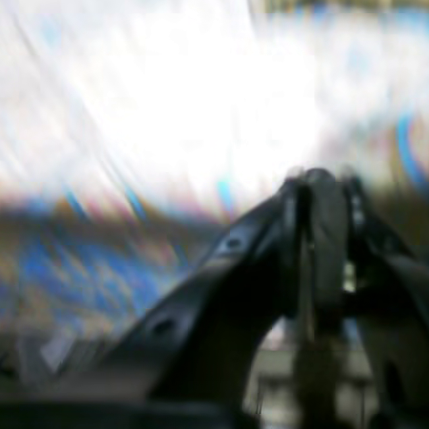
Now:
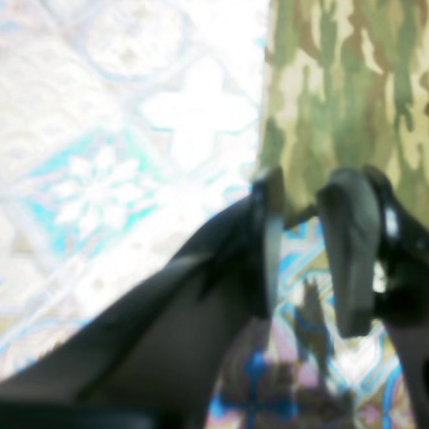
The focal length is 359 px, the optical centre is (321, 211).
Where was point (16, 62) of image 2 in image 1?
out of view
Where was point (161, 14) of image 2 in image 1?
out of view
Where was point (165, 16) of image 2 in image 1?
out of view
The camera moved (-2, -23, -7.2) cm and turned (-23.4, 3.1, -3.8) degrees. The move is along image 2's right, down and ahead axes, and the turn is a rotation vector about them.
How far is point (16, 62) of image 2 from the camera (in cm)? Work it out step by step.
Same point in image 1: out of view, so can't triangulate
Estimated depth ~ 25.0 cm
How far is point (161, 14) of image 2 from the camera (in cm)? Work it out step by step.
Same point in image 1: out of view, so can't triangulate
Estimated depth ~ 26.7 cm
